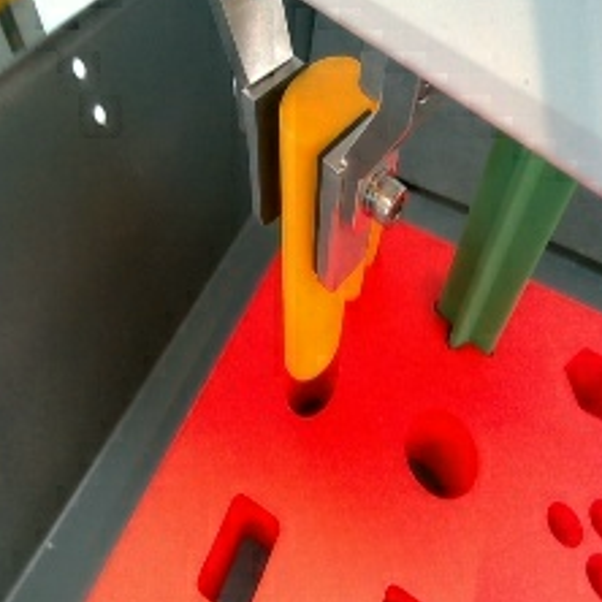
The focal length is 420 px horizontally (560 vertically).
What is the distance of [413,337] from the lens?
23.9cm

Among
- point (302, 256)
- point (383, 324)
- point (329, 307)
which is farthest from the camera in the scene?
point (383, 324)

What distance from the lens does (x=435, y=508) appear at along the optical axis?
0.193m

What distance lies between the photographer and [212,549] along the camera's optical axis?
185mm

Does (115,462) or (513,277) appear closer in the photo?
(513,277)

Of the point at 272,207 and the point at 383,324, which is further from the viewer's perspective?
the point at 383,324

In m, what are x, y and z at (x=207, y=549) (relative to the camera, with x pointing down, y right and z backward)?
(0.081, -0.041, -0.181)

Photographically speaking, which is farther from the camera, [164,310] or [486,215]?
[164,310]

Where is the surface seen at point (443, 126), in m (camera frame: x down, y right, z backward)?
(-0.109, 0.119, -0.358)

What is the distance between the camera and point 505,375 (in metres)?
0.229

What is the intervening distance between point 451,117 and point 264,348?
232mm

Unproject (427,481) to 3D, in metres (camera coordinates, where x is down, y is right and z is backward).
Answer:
(0.078, 0.072, -0.243)

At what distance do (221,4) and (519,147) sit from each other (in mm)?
124

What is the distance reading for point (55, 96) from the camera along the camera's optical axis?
0.659 feet

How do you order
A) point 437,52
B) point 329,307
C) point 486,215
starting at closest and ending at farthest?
1. point 437,52
2. point 329,307
3. point 486,215

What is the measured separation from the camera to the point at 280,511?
0.190 meters

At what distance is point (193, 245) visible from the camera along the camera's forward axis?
0.986 ft

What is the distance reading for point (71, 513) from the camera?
0.232 metres

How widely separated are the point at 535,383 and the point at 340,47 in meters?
0.270

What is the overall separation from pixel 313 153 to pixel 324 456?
11.9cm

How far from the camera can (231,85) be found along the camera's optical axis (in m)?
0.310

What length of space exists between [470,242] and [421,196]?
0.165 meters

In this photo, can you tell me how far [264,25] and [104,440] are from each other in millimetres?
208
